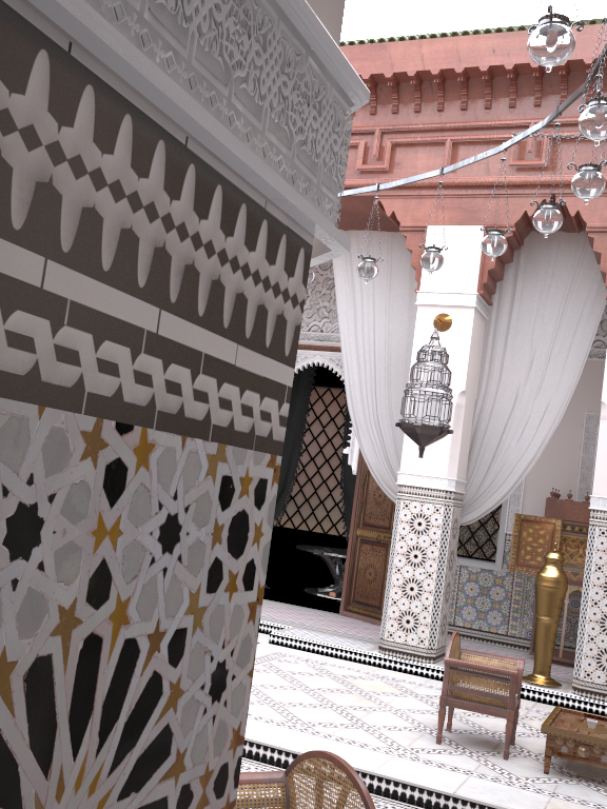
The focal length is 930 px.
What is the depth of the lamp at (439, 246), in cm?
314.4
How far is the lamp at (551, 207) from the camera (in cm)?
255.7
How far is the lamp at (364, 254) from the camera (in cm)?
339.8
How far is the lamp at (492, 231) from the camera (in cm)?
286.2
